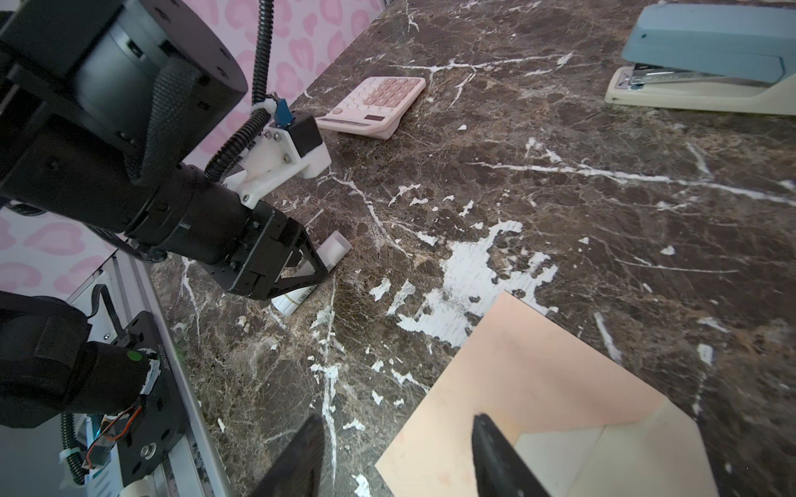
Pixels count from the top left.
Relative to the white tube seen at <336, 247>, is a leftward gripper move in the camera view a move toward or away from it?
Toward
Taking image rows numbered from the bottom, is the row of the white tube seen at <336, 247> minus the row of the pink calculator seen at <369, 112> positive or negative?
Negative
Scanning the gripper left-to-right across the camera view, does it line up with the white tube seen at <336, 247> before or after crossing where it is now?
Before
